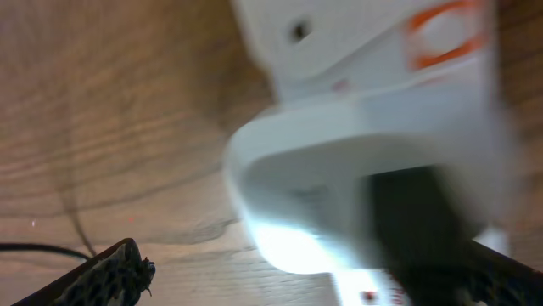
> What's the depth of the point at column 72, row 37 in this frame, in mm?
134 mm
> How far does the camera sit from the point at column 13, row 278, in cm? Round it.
23 cm
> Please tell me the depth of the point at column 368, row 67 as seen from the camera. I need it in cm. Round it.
8 cm
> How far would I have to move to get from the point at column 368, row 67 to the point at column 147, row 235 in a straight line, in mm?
160 mm
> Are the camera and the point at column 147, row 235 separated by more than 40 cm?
No
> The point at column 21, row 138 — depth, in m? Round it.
0.17 m
